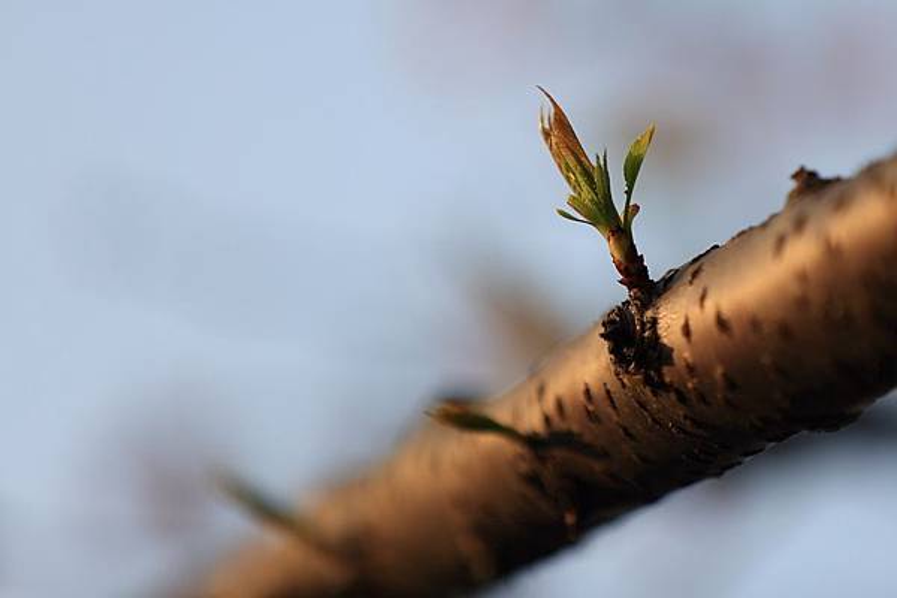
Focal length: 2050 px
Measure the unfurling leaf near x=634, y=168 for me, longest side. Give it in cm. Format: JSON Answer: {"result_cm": 1.4}
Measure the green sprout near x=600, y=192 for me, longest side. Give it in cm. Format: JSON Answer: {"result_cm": 3.1}
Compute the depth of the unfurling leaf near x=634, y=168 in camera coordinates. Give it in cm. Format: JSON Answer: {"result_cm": 27.5}
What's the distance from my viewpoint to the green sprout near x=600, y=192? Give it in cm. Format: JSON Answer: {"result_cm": 27.1}
